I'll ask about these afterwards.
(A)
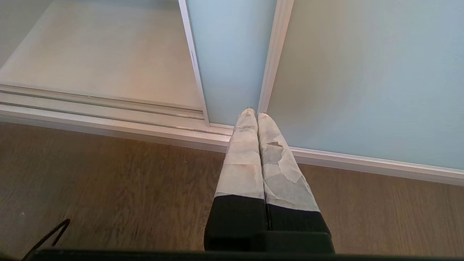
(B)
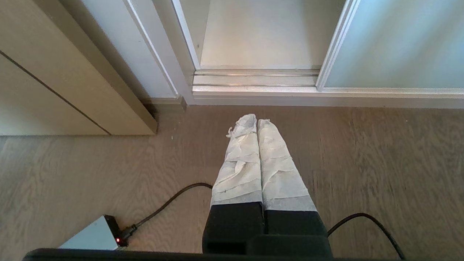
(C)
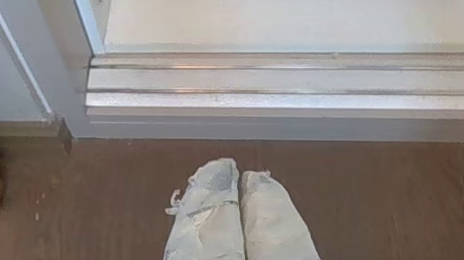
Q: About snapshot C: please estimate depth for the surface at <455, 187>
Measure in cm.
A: 80.9cm
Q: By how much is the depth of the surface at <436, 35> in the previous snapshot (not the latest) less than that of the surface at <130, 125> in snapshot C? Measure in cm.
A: 27.4cm
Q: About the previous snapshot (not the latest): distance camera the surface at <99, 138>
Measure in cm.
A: 81.9cm
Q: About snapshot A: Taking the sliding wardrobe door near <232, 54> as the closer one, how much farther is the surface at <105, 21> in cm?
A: 48.0cm
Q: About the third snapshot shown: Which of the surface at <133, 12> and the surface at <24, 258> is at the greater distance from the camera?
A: the surface at <133, 12>
